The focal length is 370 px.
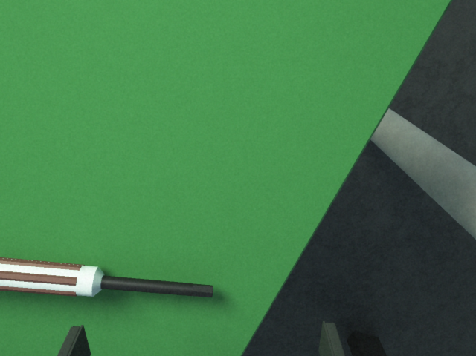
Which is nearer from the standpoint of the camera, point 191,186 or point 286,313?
point 191,186

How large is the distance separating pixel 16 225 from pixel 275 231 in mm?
119

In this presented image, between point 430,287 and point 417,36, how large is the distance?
5.240ft

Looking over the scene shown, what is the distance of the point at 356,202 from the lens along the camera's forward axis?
1.278m

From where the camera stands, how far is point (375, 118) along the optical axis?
0.155 meters

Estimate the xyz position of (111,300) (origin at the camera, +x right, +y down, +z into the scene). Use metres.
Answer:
(-0.065, 0.063, 0.191)

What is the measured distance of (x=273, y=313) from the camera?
1496 millimetres

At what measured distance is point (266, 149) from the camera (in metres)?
0.158

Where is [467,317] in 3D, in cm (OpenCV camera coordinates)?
(97.9, 59.8, 158.0)

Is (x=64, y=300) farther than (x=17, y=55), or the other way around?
(x=64, y=300)

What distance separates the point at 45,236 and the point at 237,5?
13.1cm

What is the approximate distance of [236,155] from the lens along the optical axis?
158 mm

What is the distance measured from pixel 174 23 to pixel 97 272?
0.115 meters

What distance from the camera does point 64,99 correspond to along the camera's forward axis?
14.3cm

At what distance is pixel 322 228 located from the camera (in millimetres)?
1320

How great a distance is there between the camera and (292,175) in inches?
6.47

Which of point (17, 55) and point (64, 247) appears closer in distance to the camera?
point (17, 55)
